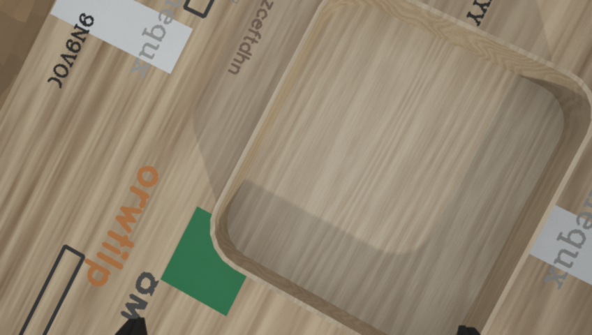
Prompt: Give an estimate of the distance between the spot at pixel 9,157 and the tray located at 401,169. Measure in millimeters. Roughly is fine. Answer in JSON.
Response: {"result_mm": 257}

Prompt: Quick one: depth of the tray located at 401,169 in millimeters? Roughly is fine. Answer in JSON.
Response: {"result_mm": 255}

Prompt: depth from camera for the spot at pixel 109,264
Measure in millimeters. Roughly is fine. Answer in JSON.
Response: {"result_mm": 273}

Prompt: Estimate depth: the spot at pixel 403,266. Measure in millimeters. Roughly is fine. Answer in JSON.
Response: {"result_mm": 253}

Prompt: Find the distance between the spot at pixel 193,264 and the camera. Measure in millimeters. Roughly is fine. Answer in JSON.
Response: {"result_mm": 268}

